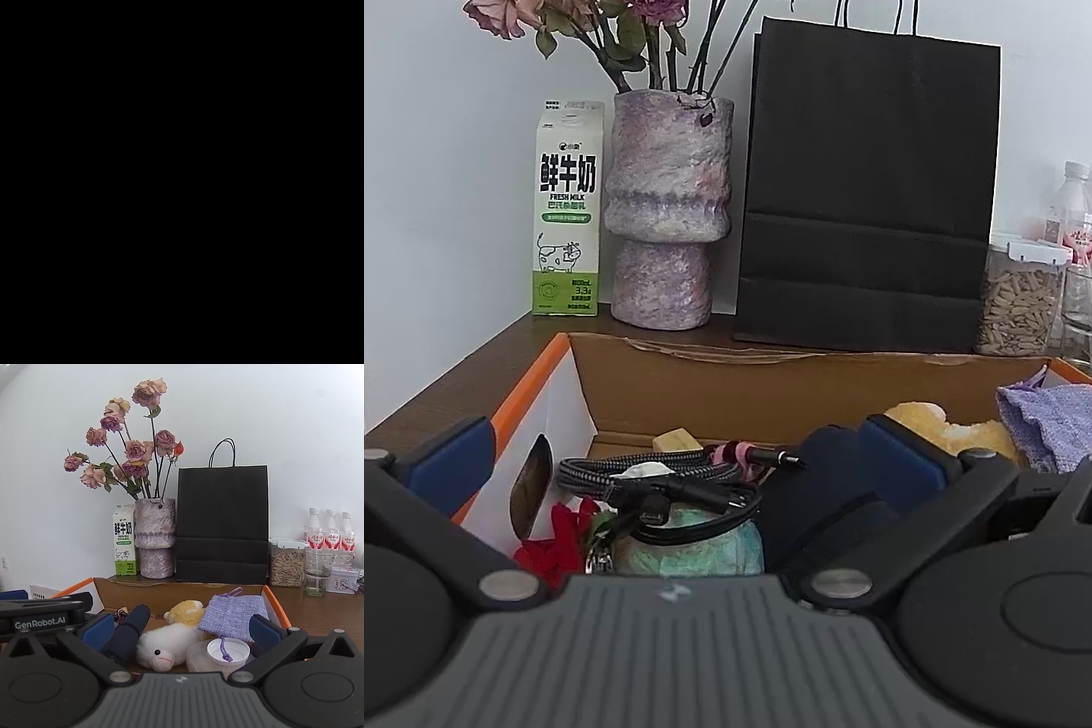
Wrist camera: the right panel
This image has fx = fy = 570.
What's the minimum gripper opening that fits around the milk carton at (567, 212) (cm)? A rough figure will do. roughly 7 centimeters
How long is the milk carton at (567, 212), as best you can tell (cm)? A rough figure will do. roughly 23 centimeters
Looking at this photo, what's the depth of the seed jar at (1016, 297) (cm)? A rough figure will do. roughly 53 centimeters
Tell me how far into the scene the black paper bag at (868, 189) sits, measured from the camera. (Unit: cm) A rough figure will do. roughly 53 centimeters
